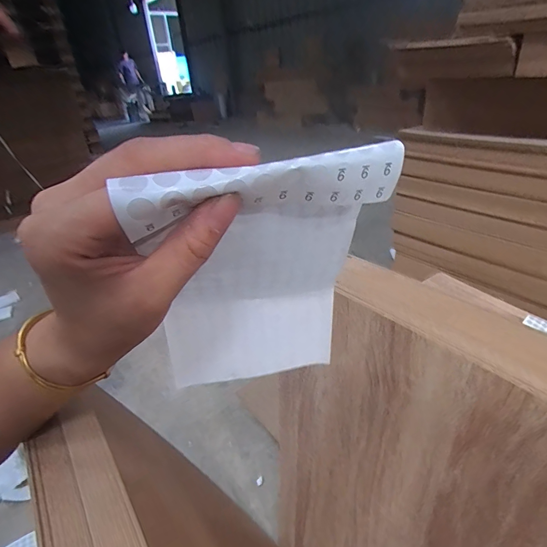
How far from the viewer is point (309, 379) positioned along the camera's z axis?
423mm

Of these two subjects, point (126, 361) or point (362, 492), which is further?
point (126, 361)

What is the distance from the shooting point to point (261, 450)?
2.744 feet

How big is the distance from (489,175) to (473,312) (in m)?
0.654

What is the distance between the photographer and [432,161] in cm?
83.8

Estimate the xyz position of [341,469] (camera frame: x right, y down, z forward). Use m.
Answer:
(0.082, 0.237, 0.432)

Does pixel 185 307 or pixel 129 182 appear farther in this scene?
pixel 185 307

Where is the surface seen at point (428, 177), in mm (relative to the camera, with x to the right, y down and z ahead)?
(383, -237, 882)

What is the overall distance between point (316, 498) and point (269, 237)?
45.5 centimetres

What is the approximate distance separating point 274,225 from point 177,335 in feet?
0.391

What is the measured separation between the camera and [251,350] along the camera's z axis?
0.277 metres

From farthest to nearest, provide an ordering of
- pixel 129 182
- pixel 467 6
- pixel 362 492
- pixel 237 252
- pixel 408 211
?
pixel 408 211 > pixel 467 6 > pixel 362 492 > pixel 237 252 > pixel 129 182

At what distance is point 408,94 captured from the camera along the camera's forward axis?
890 millimetres

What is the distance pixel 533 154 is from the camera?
71.3cm

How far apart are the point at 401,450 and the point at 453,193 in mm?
729

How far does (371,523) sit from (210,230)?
435 mm

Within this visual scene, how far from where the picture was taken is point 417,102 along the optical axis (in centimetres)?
90.5

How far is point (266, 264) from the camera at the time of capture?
22.3 centimetres

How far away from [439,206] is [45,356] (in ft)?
3.116

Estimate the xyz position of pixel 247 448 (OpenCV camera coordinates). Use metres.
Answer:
(-0.061, 0.415, 0.846)

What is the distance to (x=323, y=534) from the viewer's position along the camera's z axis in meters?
0.521

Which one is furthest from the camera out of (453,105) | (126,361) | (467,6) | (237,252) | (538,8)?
(126,361)

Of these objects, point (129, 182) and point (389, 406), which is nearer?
point (129, 182)
